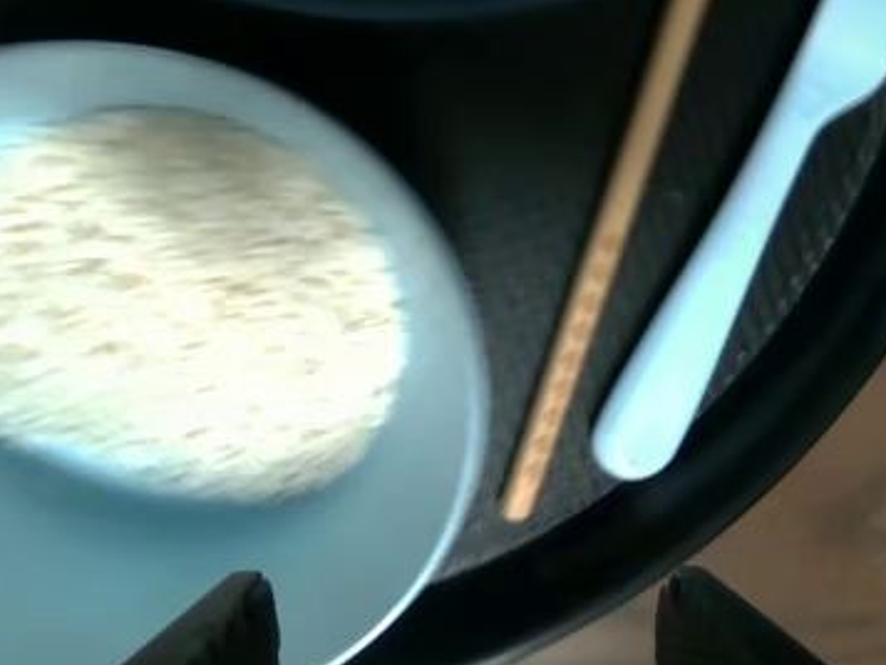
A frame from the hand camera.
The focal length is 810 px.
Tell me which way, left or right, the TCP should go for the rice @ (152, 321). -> Left
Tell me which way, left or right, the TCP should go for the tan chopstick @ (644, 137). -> Right
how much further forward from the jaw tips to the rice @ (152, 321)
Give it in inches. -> Approx. 3.1 in
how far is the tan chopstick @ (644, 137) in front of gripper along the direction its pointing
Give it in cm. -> Approx. 10.7 cm
